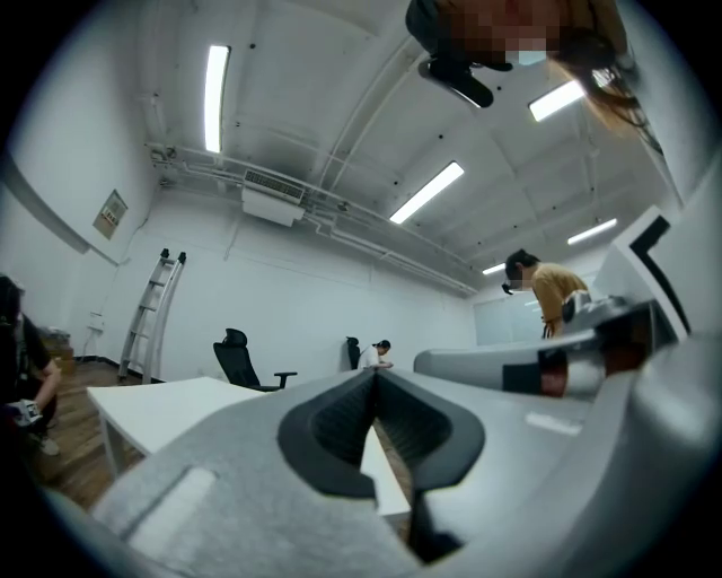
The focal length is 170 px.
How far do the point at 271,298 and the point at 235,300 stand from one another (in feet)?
1.696

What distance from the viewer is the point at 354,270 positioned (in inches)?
126.84

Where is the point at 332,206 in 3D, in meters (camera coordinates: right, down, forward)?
(-0.619, -1.328, 2.643)

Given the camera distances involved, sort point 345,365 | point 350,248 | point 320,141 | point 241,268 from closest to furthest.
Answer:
point 320,141 → point 241,268 → point 345,365 → point 350,248

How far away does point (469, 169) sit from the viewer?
2.163 meters

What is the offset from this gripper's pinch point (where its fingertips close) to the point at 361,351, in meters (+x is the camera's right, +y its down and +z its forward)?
(-0.142, 1.080, 2.683)

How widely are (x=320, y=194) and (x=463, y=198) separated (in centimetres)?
256.7

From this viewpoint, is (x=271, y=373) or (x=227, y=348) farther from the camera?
(x=271, y=373)

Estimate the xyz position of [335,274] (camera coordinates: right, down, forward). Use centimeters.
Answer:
(-60.2, -19.2, 298.5)

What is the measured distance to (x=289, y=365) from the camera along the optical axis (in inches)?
85.55

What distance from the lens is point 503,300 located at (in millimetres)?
3970

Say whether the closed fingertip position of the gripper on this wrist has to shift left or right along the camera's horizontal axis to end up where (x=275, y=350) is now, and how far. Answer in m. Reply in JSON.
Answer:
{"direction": "left", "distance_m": 1.329}

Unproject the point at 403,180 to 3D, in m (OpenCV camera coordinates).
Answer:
(0.553, -1.730, 2.493)

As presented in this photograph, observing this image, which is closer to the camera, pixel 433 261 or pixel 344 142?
pixel 344 142

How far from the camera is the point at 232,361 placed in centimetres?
115.6

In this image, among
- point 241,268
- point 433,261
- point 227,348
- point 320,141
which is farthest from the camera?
point 433,261

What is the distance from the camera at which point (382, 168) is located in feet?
7.590

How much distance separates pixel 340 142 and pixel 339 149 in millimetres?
285

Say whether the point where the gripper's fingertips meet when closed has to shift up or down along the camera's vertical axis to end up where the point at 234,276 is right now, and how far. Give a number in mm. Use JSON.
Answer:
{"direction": "up", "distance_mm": 192}

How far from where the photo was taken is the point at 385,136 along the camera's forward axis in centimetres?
182.0

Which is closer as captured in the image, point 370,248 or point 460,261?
point 370,248

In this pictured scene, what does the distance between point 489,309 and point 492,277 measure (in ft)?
3.278

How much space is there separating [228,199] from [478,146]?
392.6cm

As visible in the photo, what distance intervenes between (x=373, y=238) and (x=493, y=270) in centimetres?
289.5

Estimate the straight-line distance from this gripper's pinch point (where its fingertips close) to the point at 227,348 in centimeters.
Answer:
170.6

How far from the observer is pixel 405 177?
8.051ft

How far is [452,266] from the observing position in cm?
457.4
